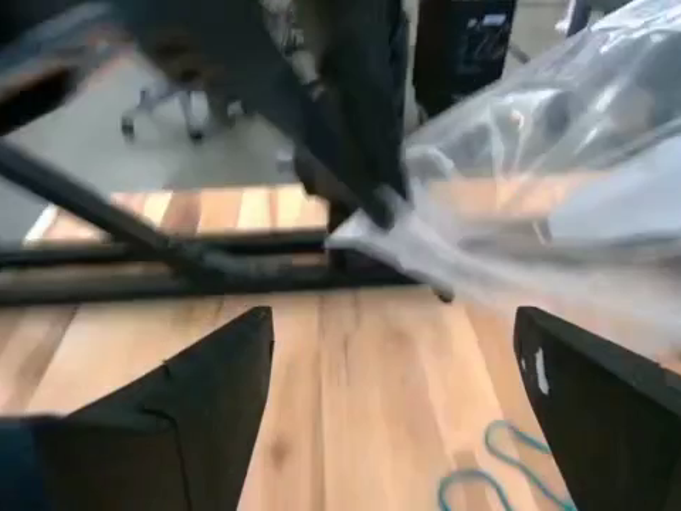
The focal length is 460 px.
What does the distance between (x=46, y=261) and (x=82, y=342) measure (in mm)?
114

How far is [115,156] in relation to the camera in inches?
88.51

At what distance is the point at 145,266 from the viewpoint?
45.9 cm

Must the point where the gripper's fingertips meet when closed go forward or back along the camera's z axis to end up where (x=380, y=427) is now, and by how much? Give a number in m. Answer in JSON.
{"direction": "forward", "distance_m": 0.223}

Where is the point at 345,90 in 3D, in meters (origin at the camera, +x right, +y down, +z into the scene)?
(0.001, -0.041, 0.115)

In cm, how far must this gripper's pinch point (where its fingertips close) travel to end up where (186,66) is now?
8.3

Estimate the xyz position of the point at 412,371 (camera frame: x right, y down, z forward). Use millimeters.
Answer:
(58, 93, 368)

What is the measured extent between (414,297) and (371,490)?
0.181 m

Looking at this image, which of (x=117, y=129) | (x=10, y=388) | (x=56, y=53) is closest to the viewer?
(x=56, y=53)

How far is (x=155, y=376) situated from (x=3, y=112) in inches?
4.19

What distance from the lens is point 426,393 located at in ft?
1.153

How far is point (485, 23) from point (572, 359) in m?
1.917

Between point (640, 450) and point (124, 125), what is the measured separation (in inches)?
109.37

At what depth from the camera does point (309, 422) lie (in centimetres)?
33.8

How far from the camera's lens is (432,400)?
0.347 meters

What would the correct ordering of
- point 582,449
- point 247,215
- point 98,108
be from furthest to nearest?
1. point 98,108
2. point 247,215
3. point 582,449

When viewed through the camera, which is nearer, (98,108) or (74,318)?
(74,318)

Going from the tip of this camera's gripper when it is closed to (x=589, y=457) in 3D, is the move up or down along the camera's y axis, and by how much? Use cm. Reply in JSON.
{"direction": "down", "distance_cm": 1.7}

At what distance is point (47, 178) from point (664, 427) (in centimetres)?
40.3

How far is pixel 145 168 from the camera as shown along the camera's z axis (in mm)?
2159

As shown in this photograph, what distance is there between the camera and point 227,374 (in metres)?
0.076

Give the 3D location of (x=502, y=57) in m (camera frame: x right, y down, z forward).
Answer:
(0.650, -0.790, 1.803)

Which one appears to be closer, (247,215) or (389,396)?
(389,396)

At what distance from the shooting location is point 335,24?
11.0 centimetres

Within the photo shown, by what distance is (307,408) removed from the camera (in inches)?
13.63

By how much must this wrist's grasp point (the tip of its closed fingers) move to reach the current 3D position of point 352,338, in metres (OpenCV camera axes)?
(-0.004, 0.053, 0.287)

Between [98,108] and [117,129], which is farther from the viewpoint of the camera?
[98,108]
